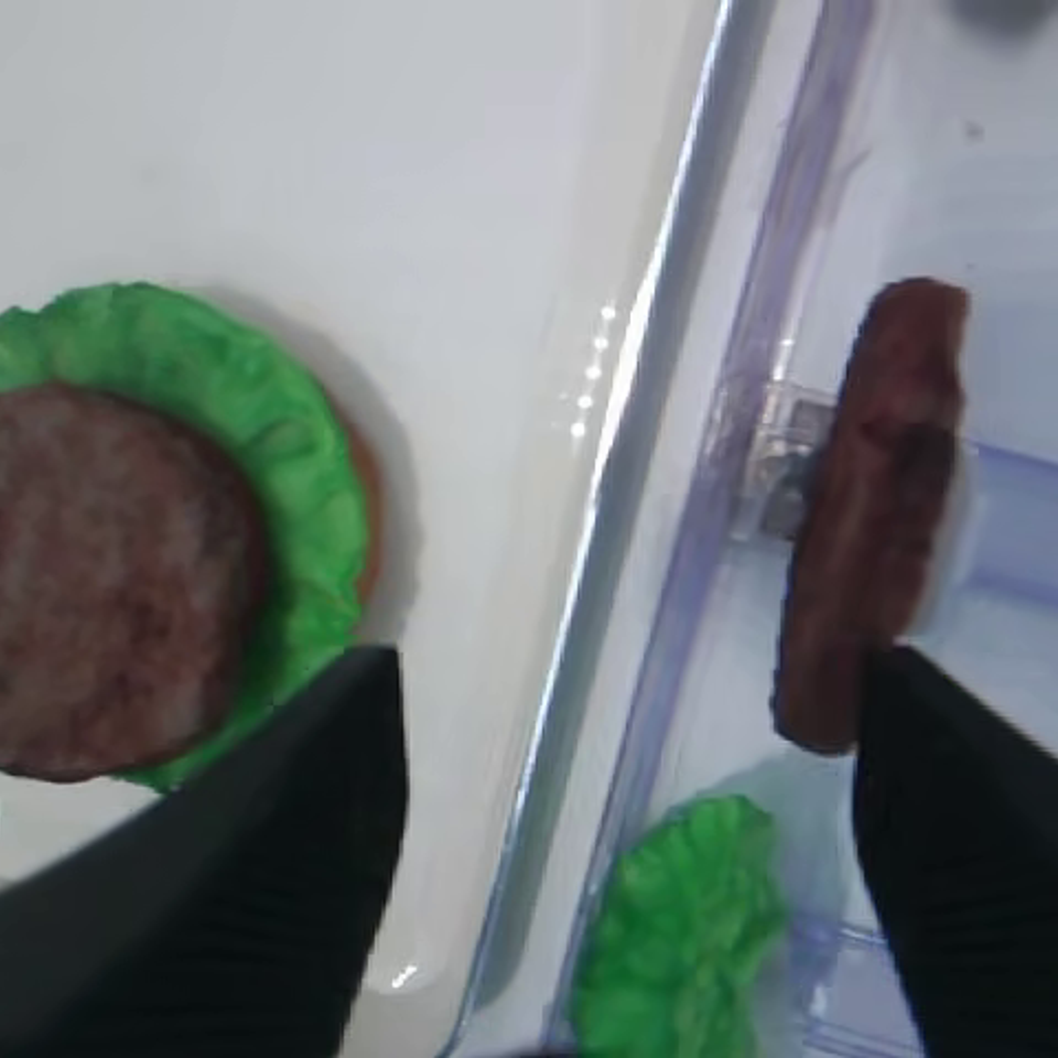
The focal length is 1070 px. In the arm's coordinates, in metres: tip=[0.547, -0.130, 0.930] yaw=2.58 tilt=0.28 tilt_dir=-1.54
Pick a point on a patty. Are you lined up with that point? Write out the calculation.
Patty: at (93, 549)
Going straight down, the gripper lands at: (719, 510)
Gap right in the picture ≈ -0.134 m
Gap up in the picture ≈ -0.005 m
Picture right, in the arm's axes = (cos(yaw), sin(yaw)) = (cos(2.58), sin(2.58)) = (-0.846, 0.533)
Picture up, in the arm's axes = (-sin(yaw), cos(yaw)) = (-0.533, -0.846)
Move = gap right * picture right + gap up * picture up = -0.134 * (-0.846, 0.533) + (-0.005) * (-0.533, -0.846) = (0.116, -0.067) m
New position = tip + move = (0.547, -0.130) + (0.116, -0.067) = (0.663, -0.197) m
Distance to move = sqrt(0.116^2 + (-0.067)^2) = 0.134 m
Lined up (within 0.02 m)? 0.134 >= 0.02, so no
